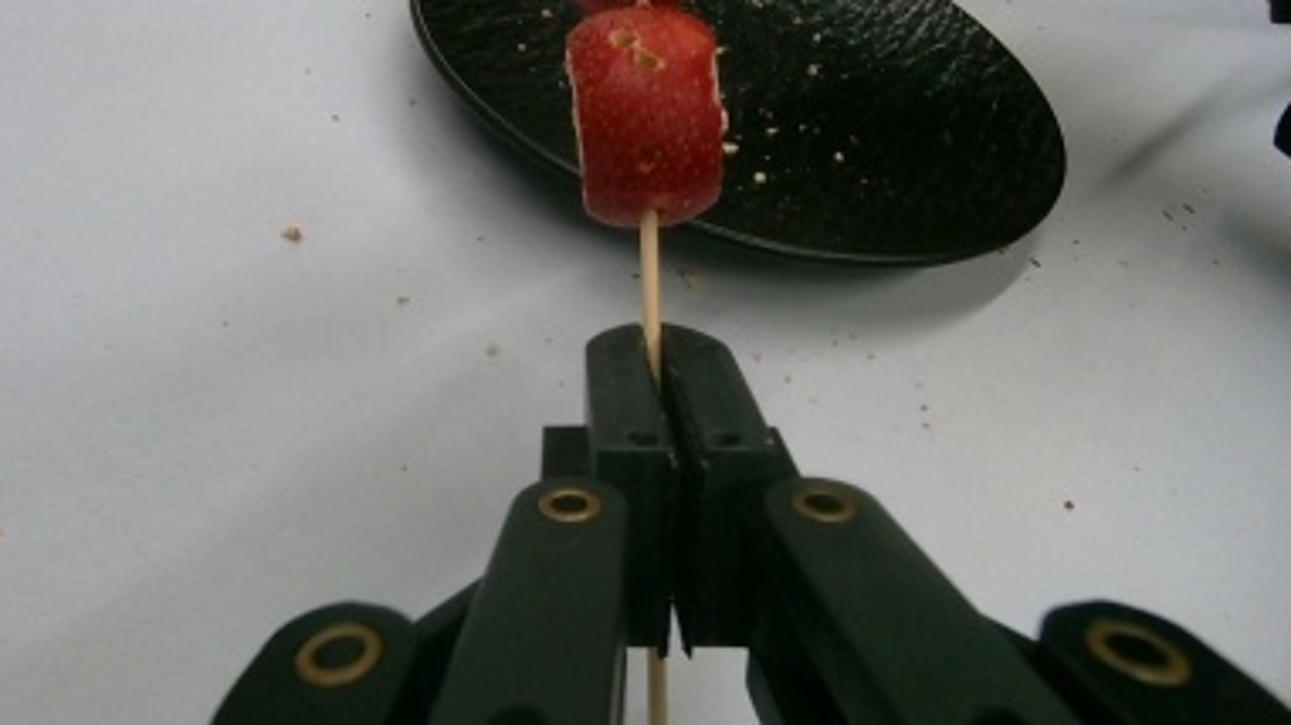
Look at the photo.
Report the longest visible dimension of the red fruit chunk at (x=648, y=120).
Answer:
Around 2.8cm.
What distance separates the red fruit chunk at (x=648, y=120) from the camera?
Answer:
Around 9.1cm.
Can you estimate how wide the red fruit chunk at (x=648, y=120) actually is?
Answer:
Around 1.8cm.
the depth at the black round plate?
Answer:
Around 22.4cm.
